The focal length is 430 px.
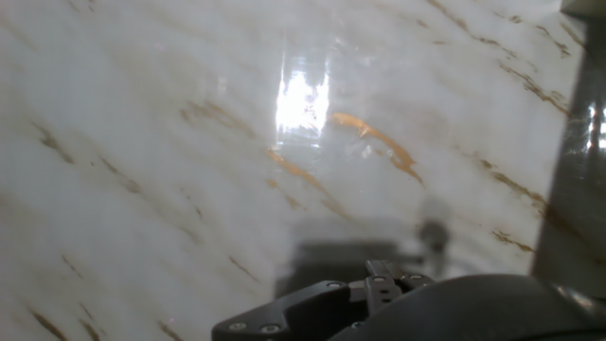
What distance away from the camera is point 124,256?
41.7 cm

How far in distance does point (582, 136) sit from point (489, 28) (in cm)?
13.8

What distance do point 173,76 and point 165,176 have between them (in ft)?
0.32

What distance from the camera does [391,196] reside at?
417mm

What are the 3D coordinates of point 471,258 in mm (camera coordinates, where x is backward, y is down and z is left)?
(-418, 84, -158)

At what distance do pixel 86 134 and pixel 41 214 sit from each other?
0.09 metres

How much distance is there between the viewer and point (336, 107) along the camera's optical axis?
0.42 m

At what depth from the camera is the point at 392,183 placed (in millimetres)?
417

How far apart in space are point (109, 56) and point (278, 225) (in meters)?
0.23

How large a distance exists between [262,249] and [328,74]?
182mm

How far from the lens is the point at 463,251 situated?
0.42 meters

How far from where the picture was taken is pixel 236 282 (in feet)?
1.37

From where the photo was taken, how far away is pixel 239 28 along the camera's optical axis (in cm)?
41.5

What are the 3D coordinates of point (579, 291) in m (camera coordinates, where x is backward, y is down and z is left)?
(-0.419, 0.116, -0.264)

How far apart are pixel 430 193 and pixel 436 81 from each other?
4.26 inches

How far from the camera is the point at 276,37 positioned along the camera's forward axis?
0.41 meters

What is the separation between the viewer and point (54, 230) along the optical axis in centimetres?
41.7

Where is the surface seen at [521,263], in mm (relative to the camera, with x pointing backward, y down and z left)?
(-418, 89, -206)
